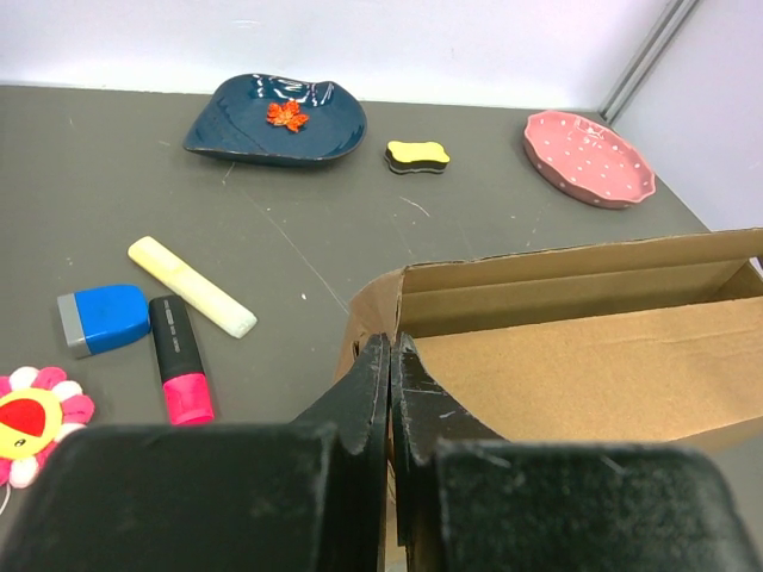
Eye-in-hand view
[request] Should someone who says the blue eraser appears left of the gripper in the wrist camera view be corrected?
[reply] no
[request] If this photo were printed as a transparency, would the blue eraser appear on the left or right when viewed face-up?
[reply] left
